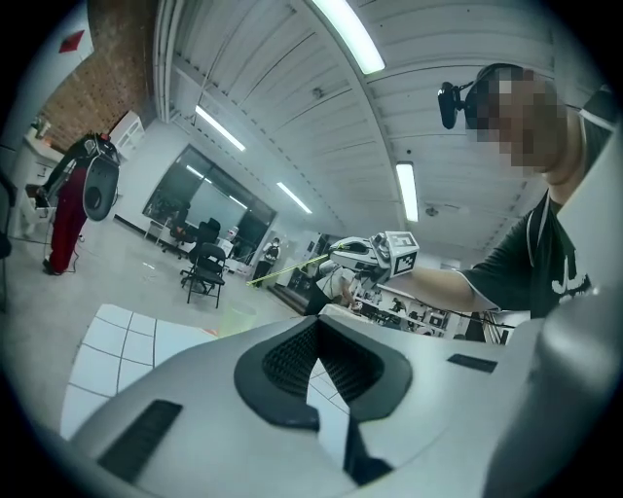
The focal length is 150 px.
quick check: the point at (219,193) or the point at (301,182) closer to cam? the point at (301,182)
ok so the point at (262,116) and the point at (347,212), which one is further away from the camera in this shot the point at (347,212)
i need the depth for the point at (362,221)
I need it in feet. 12.7 feet
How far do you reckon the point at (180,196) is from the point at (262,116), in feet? 9.7 feet
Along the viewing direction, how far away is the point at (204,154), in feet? 10.1 feet
